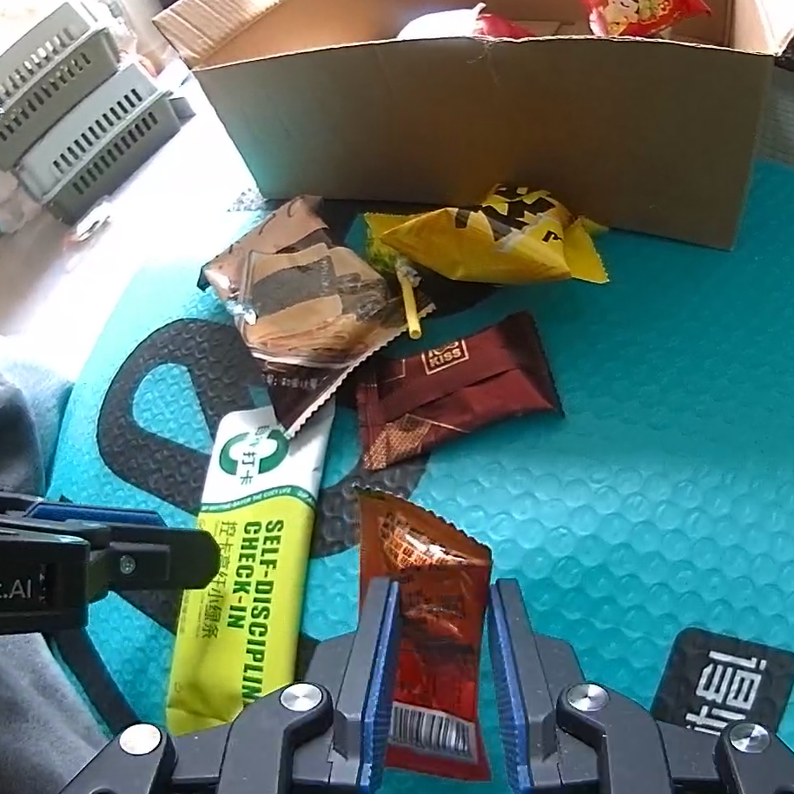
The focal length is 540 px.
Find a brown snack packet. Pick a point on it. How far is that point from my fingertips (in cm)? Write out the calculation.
Where the fingertips would meet: at (450, 602), depth ≈ 12.9 cm
Brown snack packet: at (423, 400), depth ≈ 17.0 cm
Forward = object depth − fingertip depth = 17.0 − 12.9 = 4.1 cm
Right of the fingertips ≈ -0.8 cm
Down from the fingertips ≈ -5.4 cm
Distance = √(forward² + right² + down²) = √(4.1² + (-0.8)² + (-5.4)²) = 6.8 cm
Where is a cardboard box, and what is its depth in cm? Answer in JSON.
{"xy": [640, 130], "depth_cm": 14.3}
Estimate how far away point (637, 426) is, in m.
0.156
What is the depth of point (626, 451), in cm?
15.3
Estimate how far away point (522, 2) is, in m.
0.276
